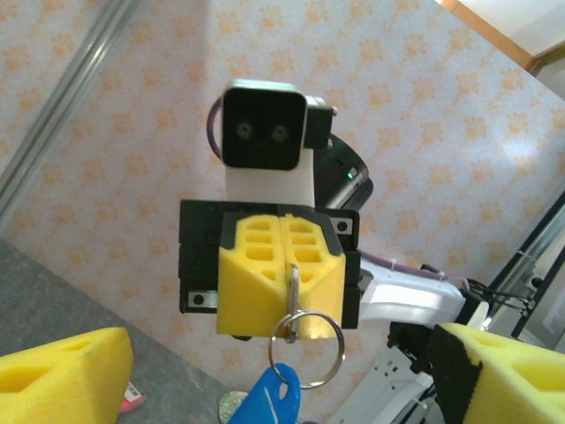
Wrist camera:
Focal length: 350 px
[request] please estimate depth for the point at [256, 67]
[reply] Around 29.6 inches
[request] Depth check: is the point at [454, 293] in front of the point at [94, 117] from the camera's point of view? Return a boolean.
[reply] True
[request] What is the depth value of the point at [252, 293]?
[reply] Around 4.8 inches
[request] which one is more distant the point at [293, 411] or the point at [291, 255]
[reply] The point at [291, 255]
[request] How far does the point at [317, 114] lie from the point of view of this shot?
[reply] Around 7.1 inches
[request] How long would a straight line from the point at [317, 114] to the point at [293, 411] be?
[reply] Around 5.4 inches
